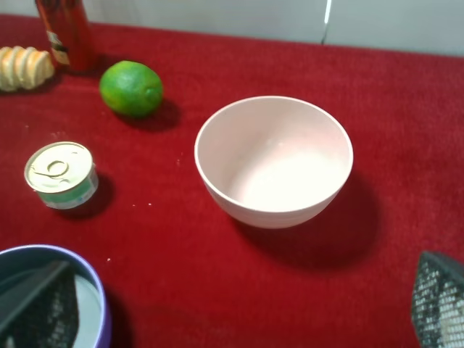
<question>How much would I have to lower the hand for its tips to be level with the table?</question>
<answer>26.1 centimetres</answer>
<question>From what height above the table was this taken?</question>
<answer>37.2 centimetres</answer>
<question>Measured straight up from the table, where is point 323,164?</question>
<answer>3.0 centimetres</answer>
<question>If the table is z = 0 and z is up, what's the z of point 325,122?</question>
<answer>6.4 centimetres</answer>
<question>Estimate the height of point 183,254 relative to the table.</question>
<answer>0.0 centimetres</answer>
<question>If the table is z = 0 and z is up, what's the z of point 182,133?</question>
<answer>0.0 centimetres</answer>
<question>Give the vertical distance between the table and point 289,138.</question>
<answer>3.0 centimetres</answer>
